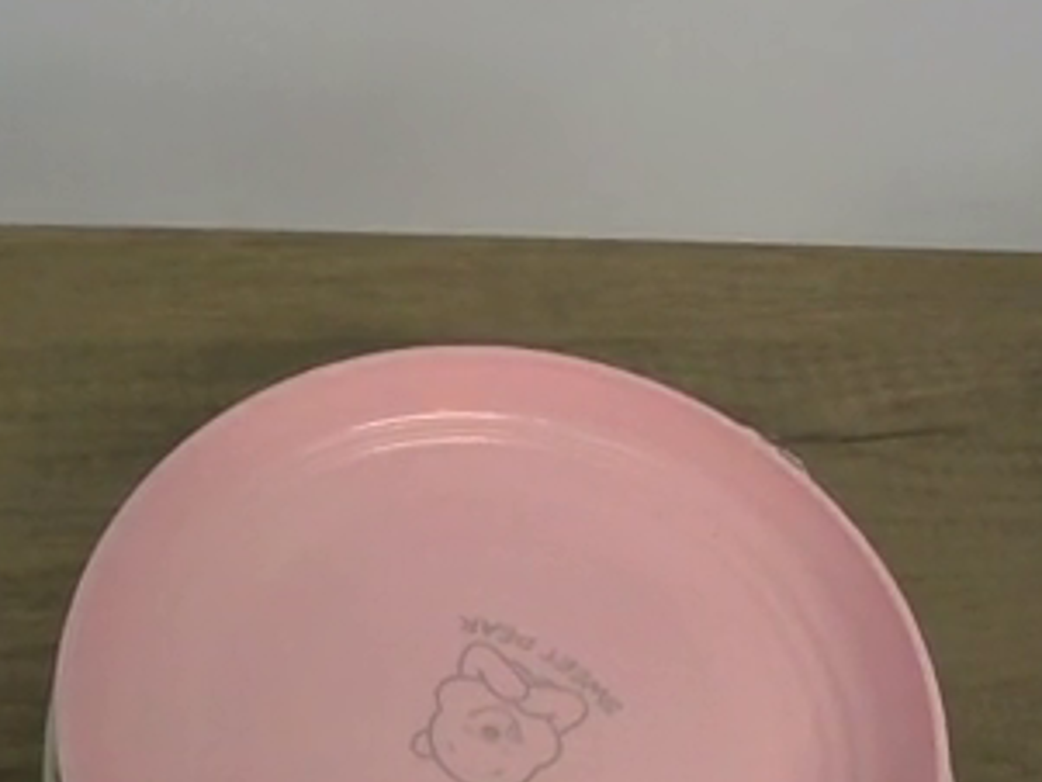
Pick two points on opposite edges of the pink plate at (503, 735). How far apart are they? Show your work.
Physical size ≈ 19.4 cm
Edge pixels: (60, 749), (943, 749)
Size in the image = 943 - 60 = 883 px
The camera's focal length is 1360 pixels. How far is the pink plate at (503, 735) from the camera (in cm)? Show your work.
Depth = focal length * physical size / size in the image = 1360 * 19.4 / 883 = 29.9 cm
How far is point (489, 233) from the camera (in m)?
0.464
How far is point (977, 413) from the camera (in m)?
0.444
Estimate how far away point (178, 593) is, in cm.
31.8
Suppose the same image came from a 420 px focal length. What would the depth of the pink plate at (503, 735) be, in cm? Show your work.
Depth = focal length * physical size / size in the image = 420 * 19.4 / 883 = 9.2 cm
